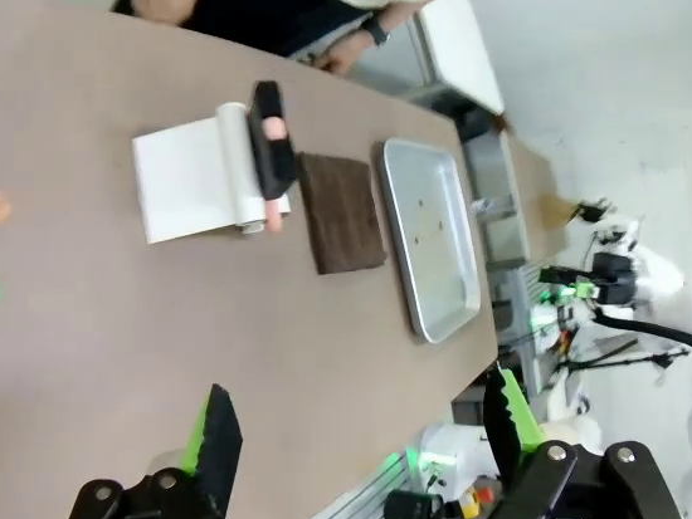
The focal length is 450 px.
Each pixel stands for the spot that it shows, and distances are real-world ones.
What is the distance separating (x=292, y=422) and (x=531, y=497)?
1.494 feet

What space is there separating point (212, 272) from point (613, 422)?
429.2 cm

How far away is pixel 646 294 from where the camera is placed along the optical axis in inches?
26.75

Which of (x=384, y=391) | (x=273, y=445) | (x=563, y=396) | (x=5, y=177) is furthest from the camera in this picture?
(x=563, y=396)

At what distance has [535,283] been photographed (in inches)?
85.94

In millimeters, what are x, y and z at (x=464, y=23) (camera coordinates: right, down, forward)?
(441, -884, 1502)

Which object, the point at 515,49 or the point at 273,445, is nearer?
the point at 273,445

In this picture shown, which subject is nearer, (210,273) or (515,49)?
(210,273)

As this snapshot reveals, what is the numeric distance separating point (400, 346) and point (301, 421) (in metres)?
0.254

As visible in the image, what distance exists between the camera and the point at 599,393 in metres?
3.600

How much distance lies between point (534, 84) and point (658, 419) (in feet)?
10.845

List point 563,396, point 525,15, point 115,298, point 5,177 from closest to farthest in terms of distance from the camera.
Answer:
point 5,177
point 115,298
point 563,396
point 525,15

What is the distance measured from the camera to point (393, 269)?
736 millimetres

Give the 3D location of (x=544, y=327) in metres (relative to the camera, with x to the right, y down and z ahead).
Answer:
(0.940, 0.317, 1.999)

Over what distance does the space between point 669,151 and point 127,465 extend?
418.4 centimetres

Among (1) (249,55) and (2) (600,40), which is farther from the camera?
(2) (600,40)

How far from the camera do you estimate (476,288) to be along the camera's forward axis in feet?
3.178

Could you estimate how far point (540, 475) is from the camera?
0.084 m

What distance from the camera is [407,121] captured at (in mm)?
883

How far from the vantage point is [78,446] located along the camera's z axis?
302 mm

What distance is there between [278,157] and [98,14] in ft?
0.875

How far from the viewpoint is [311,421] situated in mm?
524

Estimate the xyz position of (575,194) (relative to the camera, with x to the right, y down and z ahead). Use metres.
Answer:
(2.031, -0.592, 3.656)
